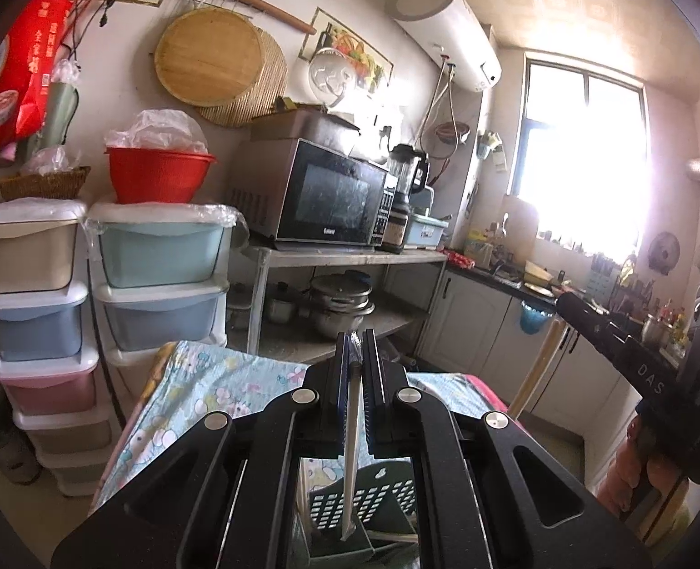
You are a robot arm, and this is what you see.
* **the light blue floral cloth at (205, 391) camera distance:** 44 centimeters
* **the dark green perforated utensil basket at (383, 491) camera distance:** 24 centimeters
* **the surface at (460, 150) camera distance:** 162 centimeters
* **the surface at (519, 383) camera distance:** 128 centimeters
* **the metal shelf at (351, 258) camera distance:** 86 centimeters
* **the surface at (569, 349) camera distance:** 110 centimeters
